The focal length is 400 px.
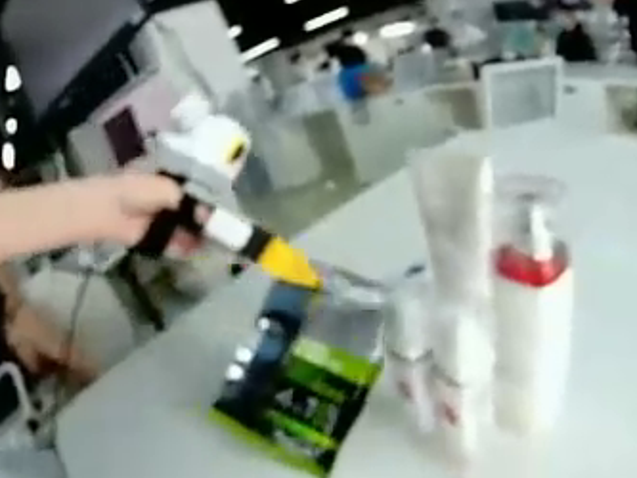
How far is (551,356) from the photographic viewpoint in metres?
0.210

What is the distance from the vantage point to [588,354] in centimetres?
27.4

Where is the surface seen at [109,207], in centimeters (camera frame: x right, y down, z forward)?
(-17.6, -3.4, 31.7)

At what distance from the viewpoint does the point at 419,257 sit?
20.04 inches

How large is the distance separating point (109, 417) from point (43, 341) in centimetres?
132.6

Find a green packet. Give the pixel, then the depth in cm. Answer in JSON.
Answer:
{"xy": [299, 379], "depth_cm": 30.0}

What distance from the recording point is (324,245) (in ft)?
2.101

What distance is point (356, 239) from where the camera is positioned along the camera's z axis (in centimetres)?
62.0

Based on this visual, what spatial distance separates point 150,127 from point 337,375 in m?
0.622

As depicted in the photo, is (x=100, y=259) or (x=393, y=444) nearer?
(x=393, y=444)

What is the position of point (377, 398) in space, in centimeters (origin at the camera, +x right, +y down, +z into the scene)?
(5.1, 12.7, 31.0)

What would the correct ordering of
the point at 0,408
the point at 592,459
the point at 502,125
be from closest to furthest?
the point at 592,459
the point at 0,408
the point at 502,125

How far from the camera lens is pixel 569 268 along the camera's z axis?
0.200 metres

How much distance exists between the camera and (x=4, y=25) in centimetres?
71.4

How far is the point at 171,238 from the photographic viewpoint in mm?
351

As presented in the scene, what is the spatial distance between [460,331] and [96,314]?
1646 mm

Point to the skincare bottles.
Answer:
(481,310)

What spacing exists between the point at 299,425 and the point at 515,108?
175.3 cm

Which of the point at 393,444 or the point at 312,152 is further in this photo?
the point at 312,152
